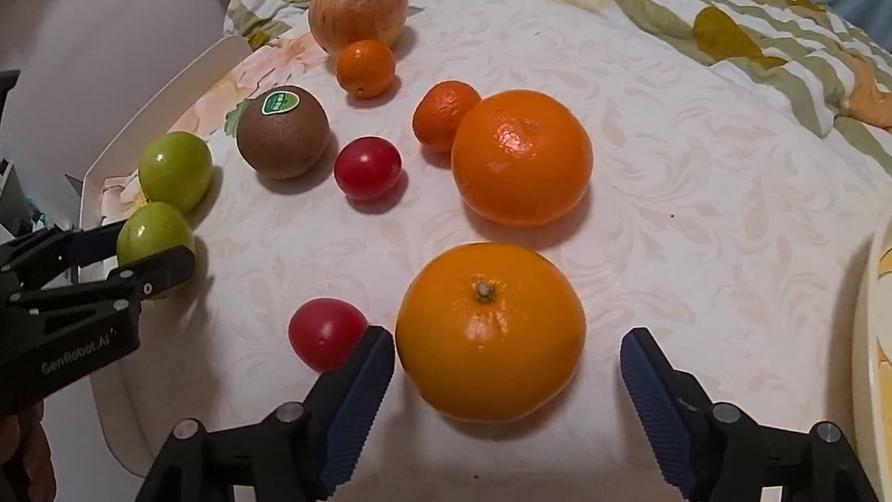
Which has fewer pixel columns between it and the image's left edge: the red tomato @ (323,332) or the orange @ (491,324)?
The red tomato

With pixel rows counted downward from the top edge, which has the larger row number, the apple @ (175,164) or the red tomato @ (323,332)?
The red tomato

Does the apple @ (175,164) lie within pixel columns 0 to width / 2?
Yes

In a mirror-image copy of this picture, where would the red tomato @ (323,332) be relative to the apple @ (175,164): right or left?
Left

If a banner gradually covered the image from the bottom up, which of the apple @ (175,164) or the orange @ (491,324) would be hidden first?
The orange

